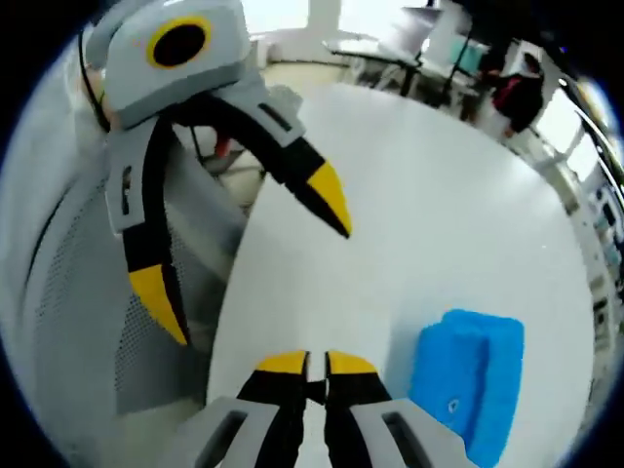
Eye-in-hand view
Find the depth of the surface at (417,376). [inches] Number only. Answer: 5.6
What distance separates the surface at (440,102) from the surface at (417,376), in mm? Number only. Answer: 2303
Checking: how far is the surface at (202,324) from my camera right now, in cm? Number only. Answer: 18.1
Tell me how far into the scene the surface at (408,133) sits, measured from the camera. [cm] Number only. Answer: 33.7
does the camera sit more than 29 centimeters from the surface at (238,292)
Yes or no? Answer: No.
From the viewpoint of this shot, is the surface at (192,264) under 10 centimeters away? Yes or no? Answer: No.
